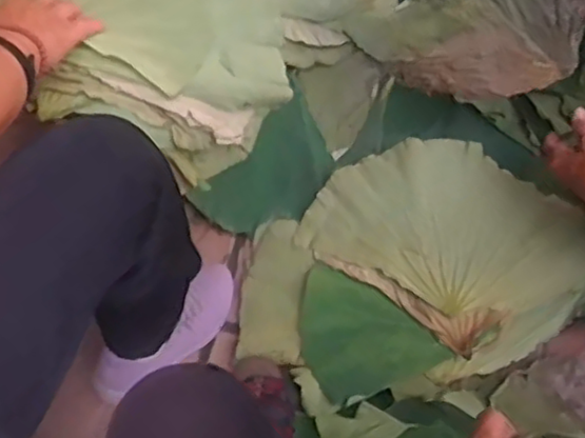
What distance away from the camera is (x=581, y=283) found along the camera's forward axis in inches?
39.08

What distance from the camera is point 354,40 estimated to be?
3.990 ft

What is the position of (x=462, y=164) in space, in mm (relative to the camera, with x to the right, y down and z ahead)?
(253, -81, 1065)

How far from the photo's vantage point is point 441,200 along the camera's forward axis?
1028 mm

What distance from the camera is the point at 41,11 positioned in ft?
2.381

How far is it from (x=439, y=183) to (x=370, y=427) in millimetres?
370

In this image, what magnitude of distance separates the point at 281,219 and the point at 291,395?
25.6cm

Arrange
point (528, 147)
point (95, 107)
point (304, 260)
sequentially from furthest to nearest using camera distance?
point (528, 147), point (304, 260), point (95, 107)

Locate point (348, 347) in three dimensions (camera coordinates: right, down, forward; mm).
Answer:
(73, 169, 937)

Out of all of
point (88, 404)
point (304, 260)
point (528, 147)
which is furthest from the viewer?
point (528, 147)

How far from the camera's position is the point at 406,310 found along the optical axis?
0.956 meters

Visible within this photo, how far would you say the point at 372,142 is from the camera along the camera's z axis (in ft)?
3.640

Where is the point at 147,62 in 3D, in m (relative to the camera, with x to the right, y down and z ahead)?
(-0.159, -0.171, 0.787)

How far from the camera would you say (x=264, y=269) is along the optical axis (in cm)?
101.6

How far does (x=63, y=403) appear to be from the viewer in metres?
0.881

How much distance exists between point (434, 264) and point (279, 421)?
0.291 m

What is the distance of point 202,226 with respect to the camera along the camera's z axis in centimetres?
105.3

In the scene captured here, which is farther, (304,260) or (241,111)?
(304,260)

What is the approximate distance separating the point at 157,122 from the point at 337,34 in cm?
51.3

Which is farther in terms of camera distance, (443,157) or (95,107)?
(443,157)

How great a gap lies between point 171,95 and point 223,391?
1.368 ft

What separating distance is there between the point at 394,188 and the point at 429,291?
170 mm
